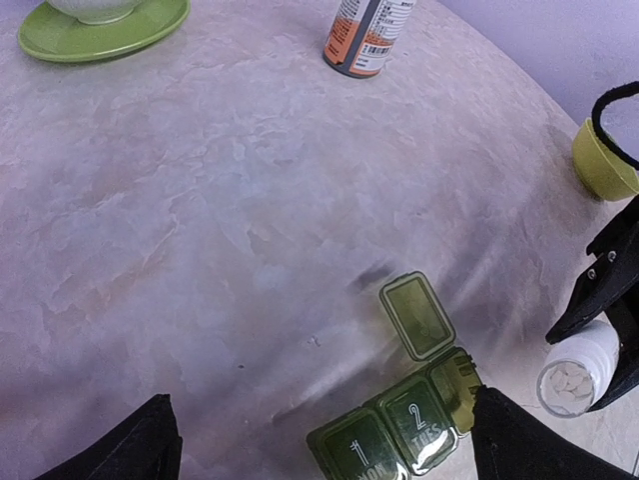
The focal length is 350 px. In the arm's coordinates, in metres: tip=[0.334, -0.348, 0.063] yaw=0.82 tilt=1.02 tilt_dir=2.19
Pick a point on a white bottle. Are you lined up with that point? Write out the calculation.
White bottle: pixel (580, 367)
Going straight down, the gripper lands at: (286, 420)
Gap right in the image ≈ 0.092 m
Gap up in the image ≈ 0.005 m
Image right, in the arm's axes = (cos(yaw), sin(yaw)) = (cos(0.82), sin(0.82)) = (0.682, 0.731)
Image up, in the arm's axes = (-sin(yaw), cos(yaw)) = (-0.731, 0.682)
Move = gap right × image right + gap up × image up = 0.092 × (0.682, 0.731) + 0.005 × (-0.731, 0.682) = (0.059, 0.071) m
Goal = tip + move = (0.334, -0.348) + (0.059, 0.071) = (0.393, -0.277) m
Length of the move = √(0.059² + 0.071²) = 0.092 m
Lined up (within 0.02 m)? 0.092 ≥ 0.02, so no
